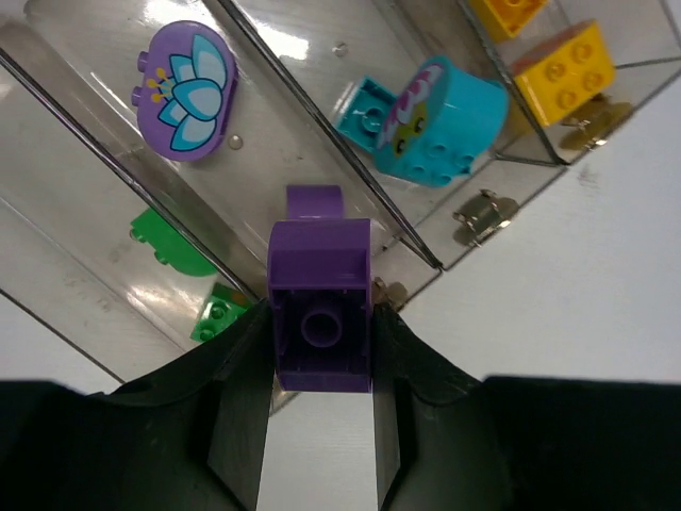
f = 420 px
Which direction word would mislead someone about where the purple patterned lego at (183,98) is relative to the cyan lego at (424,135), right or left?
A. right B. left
A
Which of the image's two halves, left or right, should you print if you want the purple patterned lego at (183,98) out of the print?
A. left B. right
B
